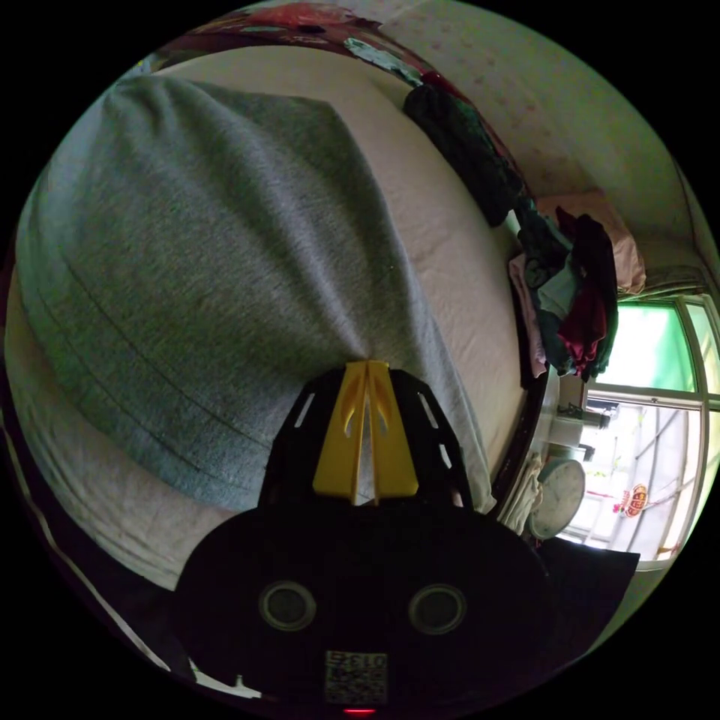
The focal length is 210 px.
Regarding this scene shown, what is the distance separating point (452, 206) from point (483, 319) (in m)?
0.258

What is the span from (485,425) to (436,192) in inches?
21.81

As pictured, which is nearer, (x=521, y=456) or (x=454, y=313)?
(x=454, y=313)

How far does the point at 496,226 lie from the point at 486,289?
23.7cm

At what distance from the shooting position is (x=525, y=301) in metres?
0.516

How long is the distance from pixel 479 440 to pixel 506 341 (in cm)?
31.6

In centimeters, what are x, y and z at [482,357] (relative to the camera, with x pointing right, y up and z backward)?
(27.2, 2.3, -43.6)

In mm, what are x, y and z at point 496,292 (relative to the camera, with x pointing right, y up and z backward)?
(352, 196, -471)

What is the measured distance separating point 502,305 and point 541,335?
211mm

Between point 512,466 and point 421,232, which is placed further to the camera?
point 512,466

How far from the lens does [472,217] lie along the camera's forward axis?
390 millimetres

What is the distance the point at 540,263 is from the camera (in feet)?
1.513

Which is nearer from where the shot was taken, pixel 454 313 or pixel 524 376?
pixel 454 313

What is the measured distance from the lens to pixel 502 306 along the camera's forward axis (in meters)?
0.496

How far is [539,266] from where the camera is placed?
461mm

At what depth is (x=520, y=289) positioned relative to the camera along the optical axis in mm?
511

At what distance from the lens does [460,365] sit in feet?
1.235

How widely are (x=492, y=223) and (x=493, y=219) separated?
1.2 cm

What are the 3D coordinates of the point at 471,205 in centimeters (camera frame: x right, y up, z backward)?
(26.7, 39.8, -39.0)

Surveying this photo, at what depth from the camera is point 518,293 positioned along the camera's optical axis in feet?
1.714

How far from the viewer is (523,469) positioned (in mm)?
620
